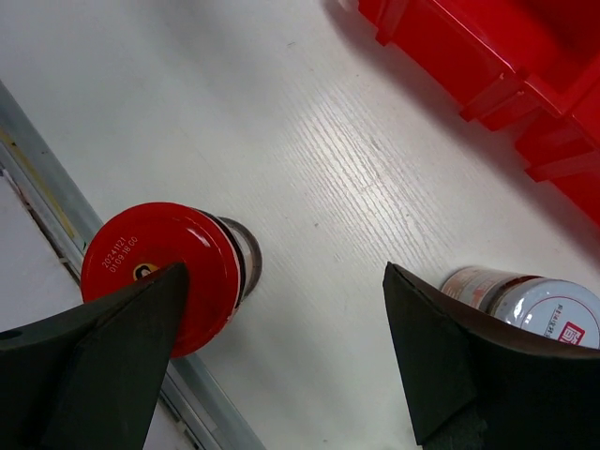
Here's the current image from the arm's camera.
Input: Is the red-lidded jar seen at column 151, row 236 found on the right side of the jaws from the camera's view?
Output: No.
